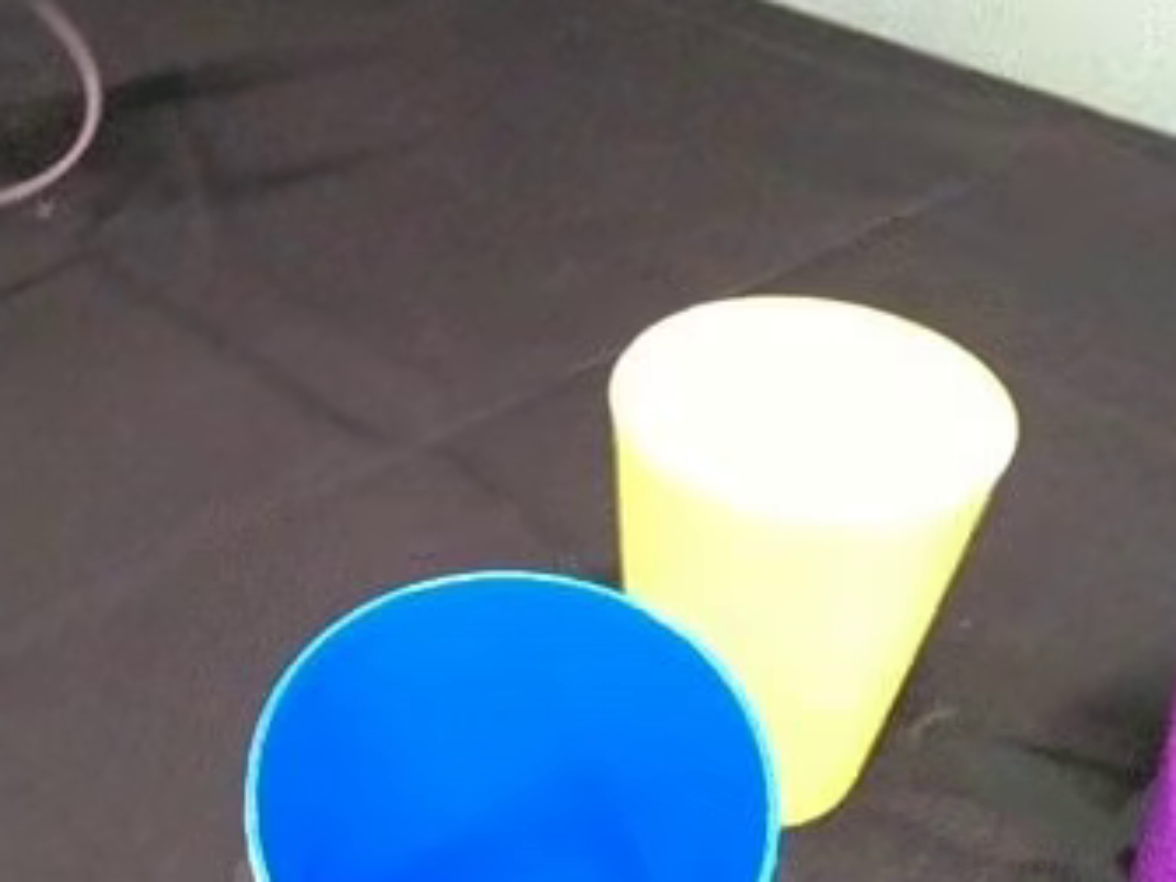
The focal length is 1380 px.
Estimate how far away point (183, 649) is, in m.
0.296
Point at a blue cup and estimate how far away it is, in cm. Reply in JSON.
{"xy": [516, 810], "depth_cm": 18.7}
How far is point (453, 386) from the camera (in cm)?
37.7
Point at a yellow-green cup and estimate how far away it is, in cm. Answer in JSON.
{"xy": [810, 449], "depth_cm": 22.0}
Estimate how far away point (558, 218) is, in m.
0.457
